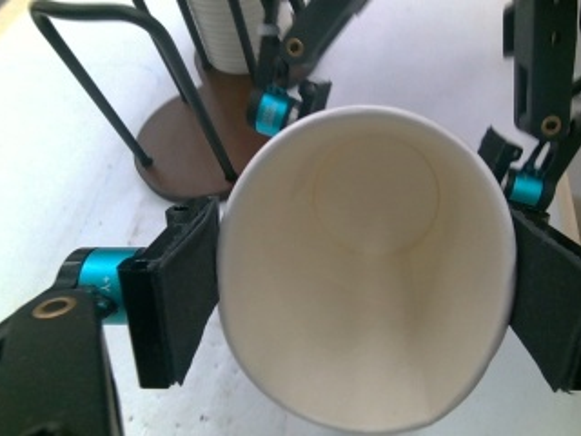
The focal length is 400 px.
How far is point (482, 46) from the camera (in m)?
0.320
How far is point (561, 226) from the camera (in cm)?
23.1
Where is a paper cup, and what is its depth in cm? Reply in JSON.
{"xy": [367, 253], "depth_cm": 12.2}
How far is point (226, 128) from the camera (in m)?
0.285
